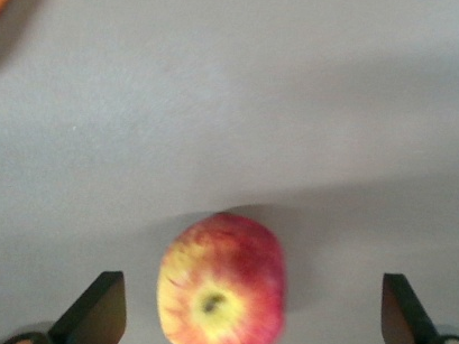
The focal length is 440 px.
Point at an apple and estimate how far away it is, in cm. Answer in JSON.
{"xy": [221, 281], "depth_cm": 20.7}
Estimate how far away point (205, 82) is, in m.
0.261
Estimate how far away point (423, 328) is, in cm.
11.6
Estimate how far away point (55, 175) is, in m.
0.268
